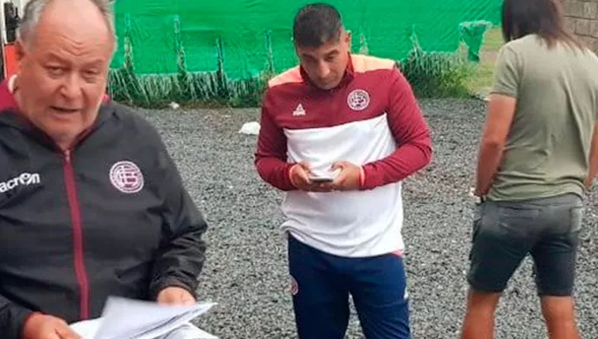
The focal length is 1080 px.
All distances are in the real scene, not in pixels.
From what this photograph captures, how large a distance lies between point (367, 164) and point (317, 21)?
47 centimetres

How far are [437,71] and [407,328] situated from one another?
37.0ft

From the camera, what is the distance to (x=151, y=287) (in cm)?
237

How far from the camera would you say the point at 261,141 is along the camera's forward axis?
363 cm

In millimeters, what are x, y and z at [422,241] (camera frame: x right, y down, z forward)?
(817, 479, 7084)

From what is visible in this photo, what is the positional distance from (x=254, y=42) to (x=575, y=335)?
1033 centimetres

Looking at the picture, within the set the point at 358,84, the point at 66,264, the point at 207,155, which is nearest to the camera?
the point at 66,264

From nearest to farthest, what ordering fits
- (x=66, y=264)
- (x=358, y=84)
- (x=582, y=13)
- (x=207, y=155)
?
1. (x=66, y=264)
2. (x=358, y=84)
3. (x=207, y=155)
4. (x=582, y=13)

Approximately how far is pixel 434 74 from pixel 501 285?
10752 millimetres

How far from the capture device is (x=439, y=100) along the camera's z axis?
14244 millimetres

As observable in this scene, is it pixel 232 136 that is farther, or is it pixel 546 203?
pixel 232 136

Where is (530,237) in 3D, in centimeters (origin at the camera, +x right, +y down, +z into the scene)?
(83, 24, 382)

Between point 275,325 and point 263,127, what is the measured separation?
207 cm

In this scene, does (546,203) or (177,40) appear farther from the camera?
(177,40)

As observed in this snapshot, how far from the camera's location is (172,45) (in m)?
13.6

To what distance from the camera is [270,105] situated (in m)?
3.56

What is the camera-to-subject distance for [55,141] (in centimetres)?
226

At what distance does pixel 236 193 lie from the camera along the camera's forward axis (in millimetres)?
8660

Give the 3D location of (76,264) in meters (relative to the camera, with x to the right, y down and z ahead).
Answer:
(-0.46, 0.20, 2.24)

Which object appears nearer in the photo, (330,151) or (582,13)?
(330,151)

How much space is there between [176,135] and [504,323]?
659 cm

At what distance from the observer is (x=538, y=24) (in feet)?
12.6

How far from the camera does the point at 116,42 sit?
91.2 inches
